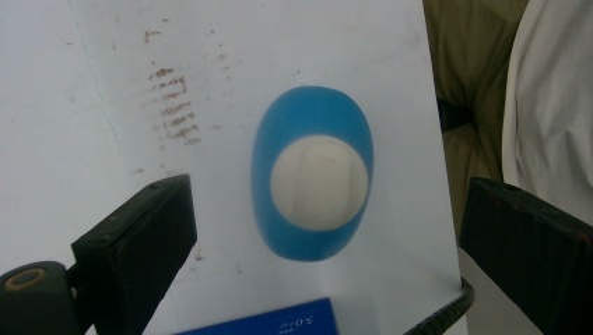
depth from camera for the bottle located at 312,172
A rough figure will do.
10 cm
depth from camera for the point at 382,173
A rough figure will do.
30 cm
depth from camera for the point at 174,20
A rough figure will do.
27 cm
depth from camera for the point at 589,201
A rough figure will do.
33 cm
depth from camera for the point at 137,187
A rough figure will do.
29 cm
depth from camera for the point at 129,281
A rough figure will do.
6 cm
